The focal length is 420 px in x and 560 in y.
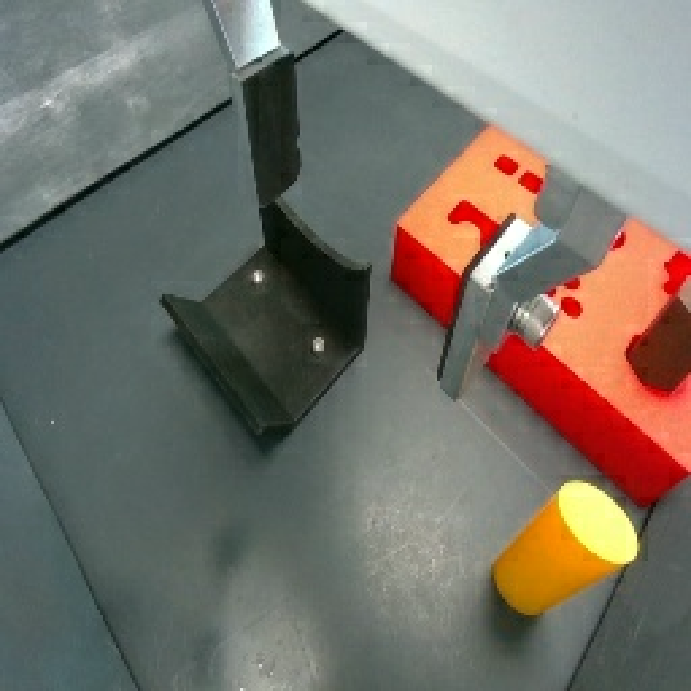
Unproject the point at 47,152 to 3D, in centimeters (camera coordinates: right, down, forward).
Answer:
(-27.5, -13.7, 39.5)

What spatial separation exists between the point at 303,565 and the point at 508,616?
130 millimetres

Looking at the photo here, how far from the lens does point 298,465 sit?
30.0 centimetres

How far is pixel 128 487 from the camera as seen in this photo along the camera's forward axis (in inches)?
11.53

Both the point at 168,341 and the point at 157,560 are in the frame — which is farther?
the point at 168,341

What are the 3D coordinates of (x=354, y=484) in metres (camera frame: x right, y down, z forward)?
(0.012, 0.073, 0.295)

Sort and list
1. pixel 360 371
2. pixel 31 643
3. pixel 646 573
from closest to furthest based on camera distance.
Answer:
pixel 31 643 → pixel 646 573 → pixel 360 371

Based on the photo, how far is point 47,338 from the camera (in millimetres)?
346

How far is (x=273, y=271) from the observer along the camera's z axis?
0.369m

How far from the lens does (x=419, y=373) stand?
334 mm

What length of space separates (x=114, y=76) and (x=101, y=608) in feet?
1.211

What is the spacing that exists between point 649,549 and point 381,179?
0.321 meters

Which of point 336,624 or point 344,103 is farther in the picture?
point 344,103

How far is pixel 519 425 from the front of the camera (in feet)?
1.034

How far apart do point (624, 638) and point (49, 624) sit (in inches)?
12.90

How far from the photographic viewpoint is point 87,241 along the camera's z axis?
15.54 inches

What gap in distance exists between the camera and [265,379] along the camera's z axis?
32.3 cm

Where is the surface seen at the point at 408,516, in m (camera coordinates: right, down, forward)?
(0.048, 0.087, 0.285)

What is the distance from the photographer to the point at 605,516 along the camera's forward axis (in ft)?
0.609

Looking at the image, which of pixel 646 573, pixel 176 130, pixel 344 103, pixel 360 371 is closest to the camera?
pixel 646 573

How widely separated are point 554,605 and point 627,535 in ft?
0.238

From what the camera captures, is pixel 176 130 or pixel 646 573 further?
pixel 176 130

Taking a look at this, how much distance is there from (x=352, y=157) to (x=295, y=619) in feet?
1.114
